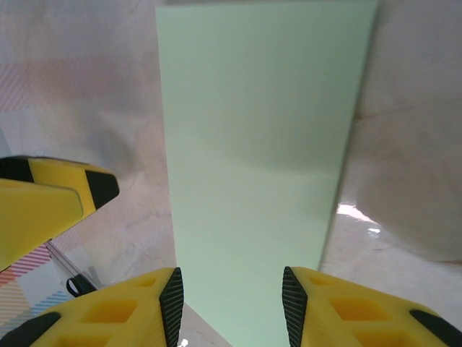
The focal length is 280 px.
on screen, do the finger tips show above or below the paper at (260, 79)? In the image, the finger tips are below the paper at (260, 79).
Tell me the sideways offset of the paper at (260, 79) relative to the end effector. Relative to the jaws, the side-to-side position of the paper at (260, 79) is 0.011 meters to the right.
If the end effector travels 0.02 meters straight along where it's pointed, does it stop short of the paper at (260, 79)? yes
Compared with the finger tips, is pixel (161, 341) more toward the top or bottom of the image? Pixel (161, 341) is nearer the bottom of the image than the finger tips.
